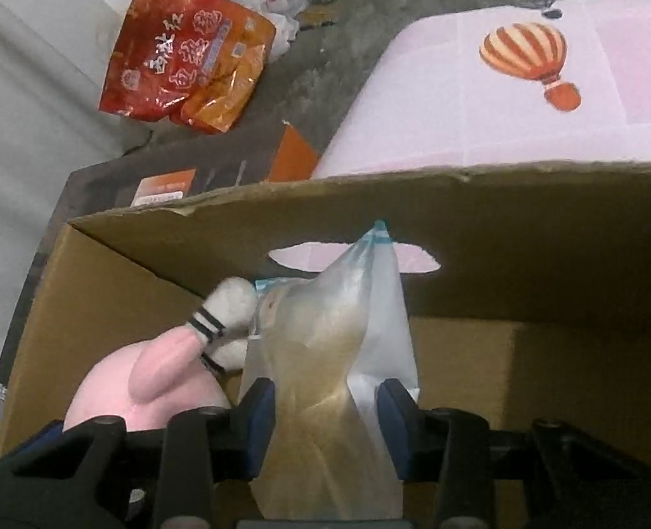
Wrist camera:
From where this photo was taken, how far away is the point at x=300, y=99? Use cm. 115 centimeters
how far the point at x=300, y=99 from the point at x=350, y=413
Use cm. 112 centimeters
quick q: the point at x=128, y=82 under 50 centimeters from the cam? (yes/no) no
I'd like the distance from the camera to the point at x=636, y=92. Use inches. 9 inches
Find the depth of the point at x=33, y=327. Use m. 0.22 meters
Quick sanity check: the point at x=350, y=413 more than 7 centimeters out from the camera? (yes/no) yes
